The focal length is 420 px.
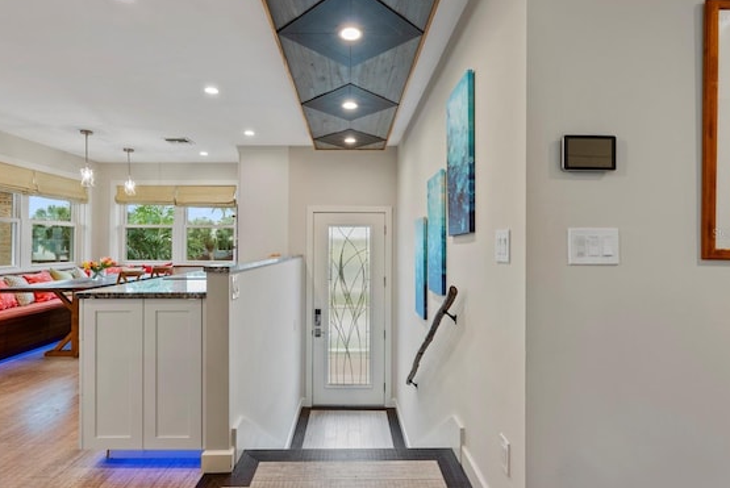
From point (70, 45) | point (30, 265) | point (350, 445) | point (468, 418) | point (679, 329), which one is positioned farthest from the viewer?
point (30, 265)

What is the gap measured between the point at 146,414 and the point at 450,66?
2704mm

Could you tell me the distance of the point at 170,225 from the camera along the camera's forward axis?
6.85 meters

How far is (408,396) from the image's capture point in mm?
4099

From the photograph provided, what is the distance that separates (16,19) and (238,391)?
252 centimetres

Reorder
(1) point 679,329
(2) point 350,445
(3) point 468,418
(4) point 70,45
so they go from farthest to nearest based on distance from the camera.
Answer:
1. (2) point 350,445
2. (4) point 70,45
3. (3) point 468,418
4. (1) point 679,329

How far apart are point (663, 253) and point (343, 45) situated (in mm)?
1777

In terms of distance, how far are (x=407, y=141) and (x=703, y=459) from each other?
3.48 meters

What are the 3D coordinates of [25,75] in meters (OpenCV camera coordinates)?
(-2.68, -1.33, 3.14)

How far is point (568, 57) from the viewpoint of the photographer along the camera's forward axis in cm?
145

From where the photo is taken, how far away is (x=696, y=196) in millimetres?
1475

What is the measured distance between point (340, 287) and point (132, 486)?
10.2 ft

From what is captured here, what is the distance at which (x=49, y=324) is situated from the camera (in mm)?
5238

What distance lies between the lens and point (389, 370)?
16.6 ft

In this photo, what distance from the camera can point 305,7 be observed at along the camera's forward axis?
6.28ft

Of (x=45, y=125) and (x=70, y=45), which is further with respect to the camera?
(x=45, y=125)

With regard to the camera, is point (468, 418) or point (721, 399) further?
point (468, 418)

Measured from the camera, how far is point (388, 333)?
506 cm

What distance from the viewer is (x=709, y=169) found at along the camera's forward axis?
1.47 metres

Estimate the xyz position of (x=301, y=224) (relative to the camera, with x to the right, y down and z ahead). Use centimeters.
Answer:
(-77, -24, 502)

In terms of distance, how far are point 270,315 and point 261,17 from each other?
81.4 inches

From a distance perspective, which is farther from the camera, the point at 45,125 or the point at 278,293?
the point at 45,125

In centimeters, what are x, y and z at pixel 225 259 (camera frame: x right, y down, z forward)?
(-236, 26, 696)
